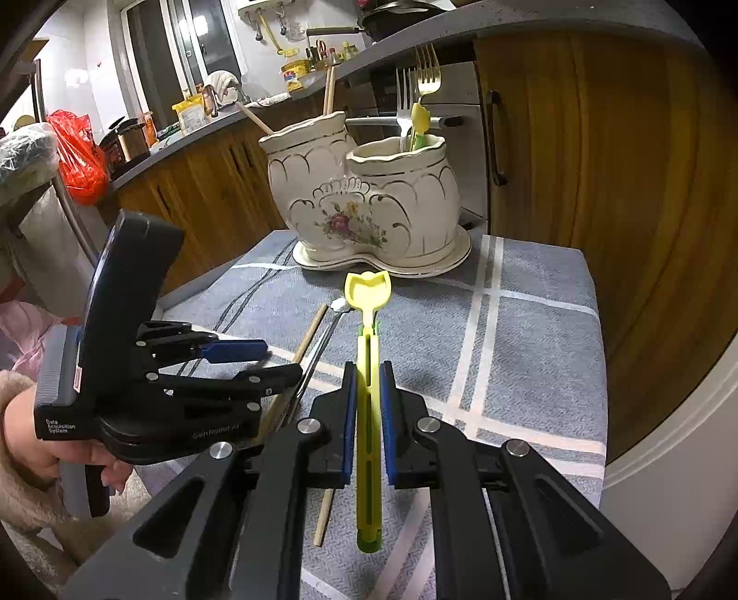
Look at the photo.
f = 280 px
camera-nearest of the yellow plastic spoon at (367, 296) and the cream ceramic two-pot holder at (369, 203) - the yellow plastic spoon
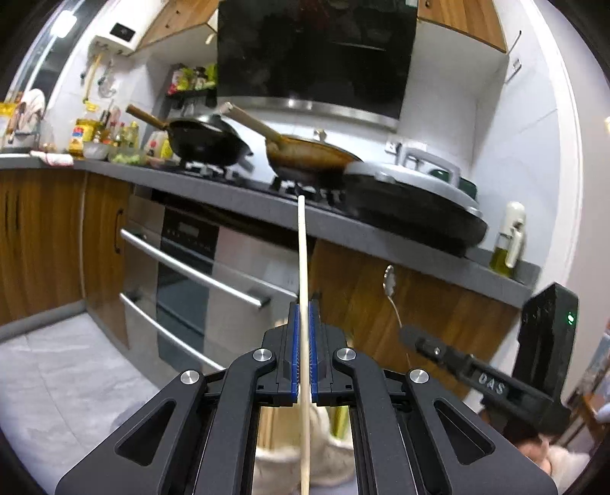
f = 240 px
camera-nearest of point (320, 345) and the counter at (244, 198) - point (320, 345)
